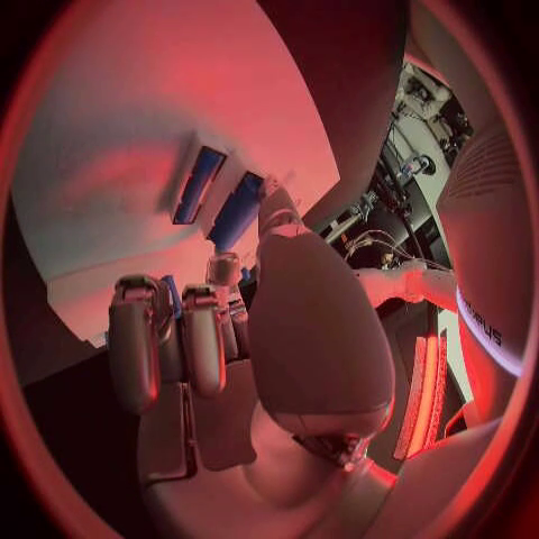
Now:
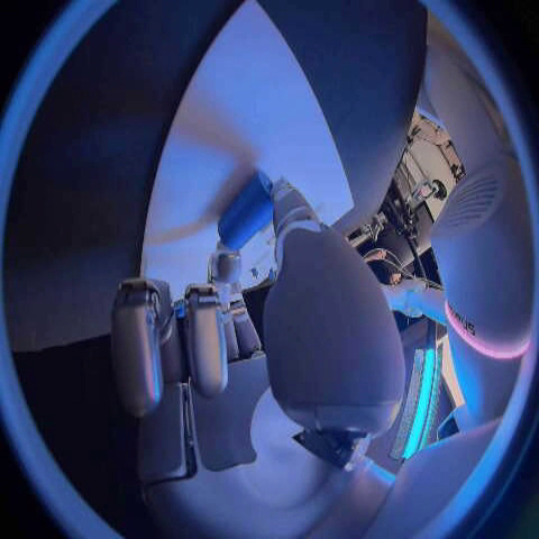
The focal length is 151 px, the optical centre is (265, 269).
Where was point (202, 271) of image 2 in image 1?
hidden
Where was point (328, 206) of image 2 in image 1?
[301, 178]
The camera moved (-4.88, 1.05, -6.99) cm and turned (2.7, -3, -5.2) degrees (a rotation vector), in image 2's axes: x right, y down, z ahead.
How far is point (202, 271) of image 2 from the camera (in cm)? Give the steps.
Match in image 1: hidden, so can't triangulate
Depth by eye ≈ 22.3 cm
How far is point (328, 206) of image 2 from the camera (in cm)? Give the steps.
Match in image 1: (301, 178)
Lens distortion: too large to triangulate
Depth by eye ≈ 24.9 cm
